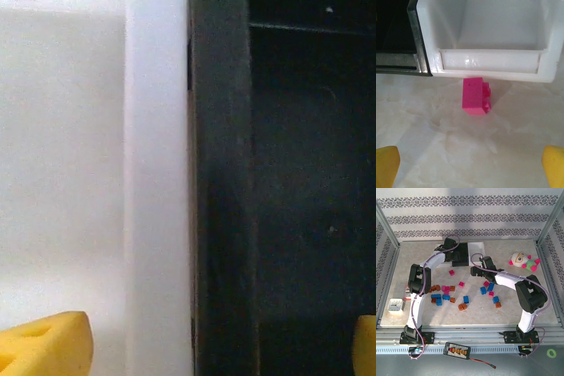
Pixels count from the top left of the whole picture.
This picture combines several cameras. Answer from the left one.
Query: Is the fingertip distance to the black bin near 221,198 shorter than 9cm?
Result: Yes.
